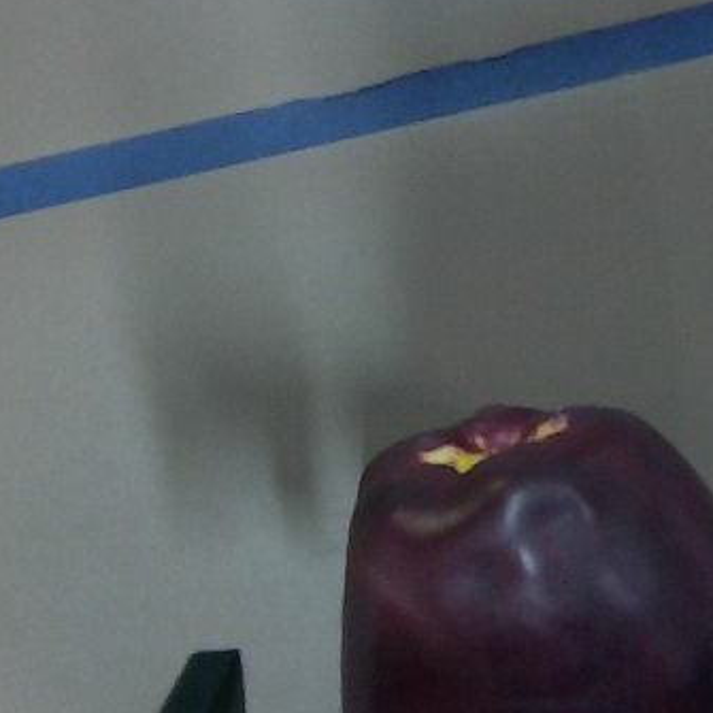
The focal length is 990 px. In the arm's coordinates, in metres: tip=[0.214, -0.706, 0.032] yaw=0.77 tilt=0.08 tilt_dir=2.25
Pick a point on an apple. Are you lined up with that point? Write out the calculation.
Apple: at (569, 633)
Spot straight below the gripper: (539, 668)
Error right in the picture ~ 0.004 m
Error up in the picture ~ 0.009 m
Picture right, in the arm's axes = (cos(yaw), sin(yaw)) = (cos(0.77), sin(0.77)) = (0.718, 0.696)
Picture up, in the arm's axes = (-sin(yaw), cos(yaw)) = (-0.696, 0.718)
Move = error right * picture right + error up * picture up = 0.004 * (0.718, 0.696) + 0.009 * (-0.696, 0.718) = (-0.003, 0.009) m
Target = tip + move = (0.214, -0.706) + (-0.003, 0.009) = (0.211, -0.697) m
Distance to move = sqrt((-0.003)**2 + 0.009**2) = 0.009 m
Lined up (within 0.02 m)? 0.009 < 0.02, so yes
